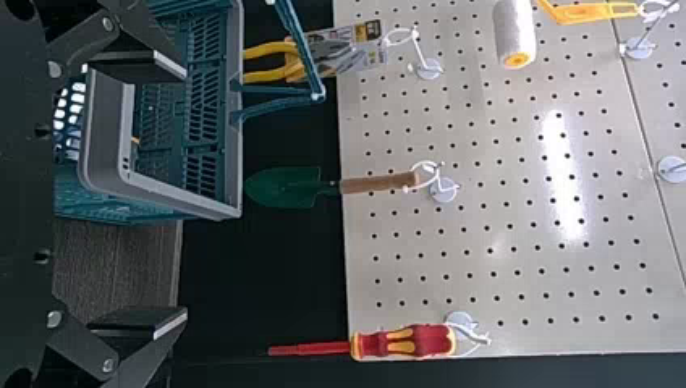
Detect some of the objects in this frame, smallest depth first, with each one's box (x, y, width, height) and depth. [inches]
- red yellow screwdriver: [269, 325, 189, 36], 13.3 in
- white paint roller: [493, 0, 44, 70], 15.8 in
- green garden trowel: [244, 167, 175, 42], 16.6 in
- white hook: [445, 312, 47, 47], 16.7 in
- beige pegboard: [335, 0, 351, 357], 17.3 in
- teal plastic basket: [53, 0, 186, 225], 17.8 in
- yellow pliers: [244, 40, 109, 44], 18.0 in
- white hook: [403, 160, 58, 44], 18.3 in
- white hook: [382, 26, 63, 55], 20.1 in

